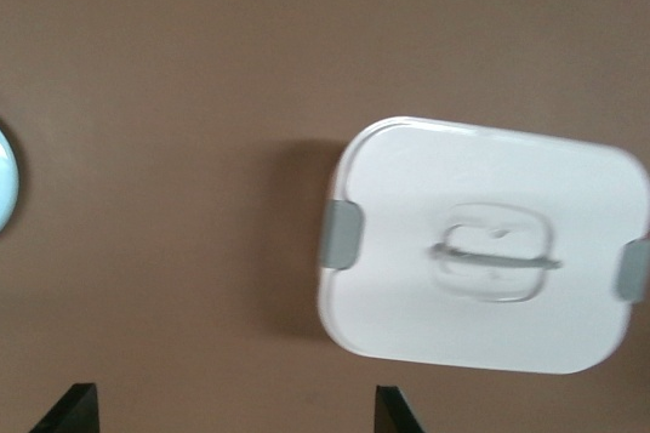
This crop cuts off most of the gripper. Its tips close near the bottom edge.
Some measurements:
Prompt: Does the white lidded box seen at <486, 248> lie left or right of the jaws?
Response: Right, no doubt.

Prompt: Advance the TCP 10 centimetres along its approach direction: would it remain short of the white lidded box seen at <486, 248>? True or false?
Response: True.

